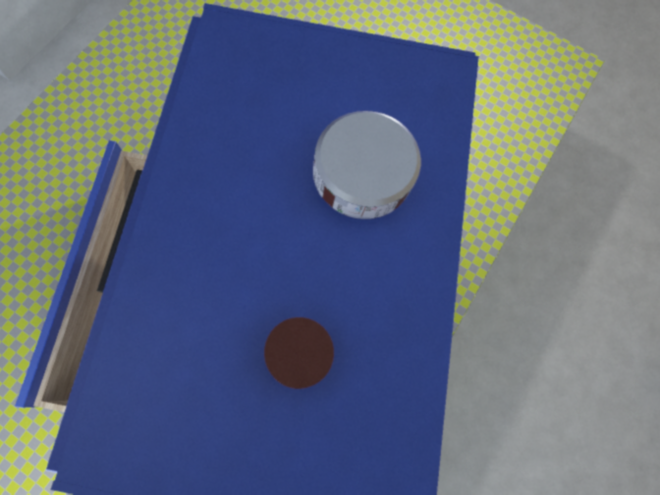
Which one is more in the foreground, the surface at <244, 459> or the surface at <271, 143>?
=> surface at <244, 459>
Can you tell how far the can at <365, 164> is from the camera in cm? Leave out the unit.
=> 37.7
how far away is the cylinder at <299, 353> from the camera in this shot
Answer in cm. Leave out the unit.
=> 34.1
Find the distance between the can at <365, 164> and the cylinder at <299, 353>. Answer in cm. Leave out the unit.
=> 15.4
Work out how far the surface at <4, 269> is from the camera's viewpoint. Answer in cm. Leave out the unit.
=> 81.6
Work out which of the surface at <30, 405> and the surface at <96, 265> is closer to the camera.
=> surface at <30, 405>
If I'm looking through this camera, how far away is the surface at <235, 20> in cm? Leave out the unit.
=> 44.9
